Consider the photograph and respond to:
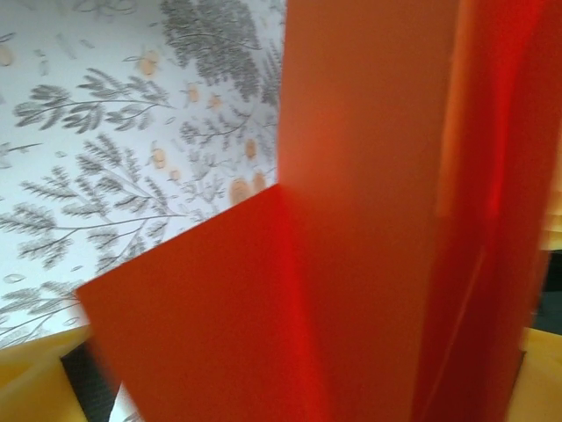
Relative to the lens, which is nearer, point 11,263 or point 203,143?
point 11,263

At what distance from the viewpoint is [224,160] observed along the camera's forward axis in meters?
0.310

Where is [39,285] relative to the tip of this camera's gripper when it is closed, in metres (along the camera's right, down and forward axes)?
(-0.121, 0.001, 0.071)

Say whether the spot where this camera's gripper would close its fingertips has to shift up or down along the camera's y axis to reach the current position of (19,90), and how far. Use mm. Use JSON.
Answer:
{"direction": "up", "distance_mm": 92}

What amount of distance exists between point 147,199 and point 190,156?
0.188 feet

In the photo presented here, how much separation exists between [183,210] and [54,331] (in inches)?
4.54

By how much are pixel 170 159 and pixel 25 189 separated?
0.101m

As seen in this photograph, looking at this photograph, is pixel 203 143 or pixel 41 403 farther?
pixel 203 143

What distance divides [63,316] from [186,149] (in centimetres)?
14.2

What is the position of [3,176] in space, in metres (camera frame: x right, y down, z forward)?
(-0.127, -0.016, 0.154)

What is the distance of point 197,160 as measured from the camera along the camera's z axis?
276 millimetres

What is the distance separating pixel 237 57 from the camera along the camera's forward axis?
339 mm

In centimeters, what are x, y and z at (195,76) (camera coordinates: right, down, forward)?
(-7.3, -11.1, 27.9)

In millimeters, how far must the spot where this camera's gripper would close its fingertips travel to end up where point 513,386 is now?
52

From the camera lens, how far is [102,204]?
0.198 metres

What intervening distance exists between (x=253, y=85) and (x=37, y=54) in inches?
8.74

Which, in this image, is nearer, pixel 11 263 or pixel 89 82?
pixel 11 263

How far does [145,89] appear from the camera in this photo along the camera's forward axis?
0.230 meters

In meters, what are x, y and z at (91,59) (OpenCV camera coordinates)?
(-0.111, -0.088, 0.196)

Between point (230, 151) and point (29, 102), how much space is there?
172 millimetres

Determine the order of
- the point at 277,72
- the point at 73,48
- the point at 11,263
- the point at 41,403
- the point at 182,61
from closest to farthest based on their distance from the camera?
the point at 41,403
the point at 11,263
the point at 73,48
the point at 182,61
the point at 277,72

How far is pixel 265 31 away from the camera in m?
0.396

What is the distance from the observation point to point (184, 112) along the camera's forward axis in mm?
265

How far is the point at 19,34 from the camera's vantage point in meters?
0.162

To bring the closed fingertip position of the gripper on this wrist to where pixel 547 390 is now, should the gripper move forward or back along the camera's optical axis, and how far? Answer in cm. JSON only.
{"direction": "back", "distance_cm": 3.0}

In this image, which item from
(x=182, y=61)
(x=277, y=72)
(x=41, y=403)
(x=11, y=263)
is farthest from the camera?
(x=277, y=72)

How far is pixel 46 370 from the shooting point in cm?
6.6
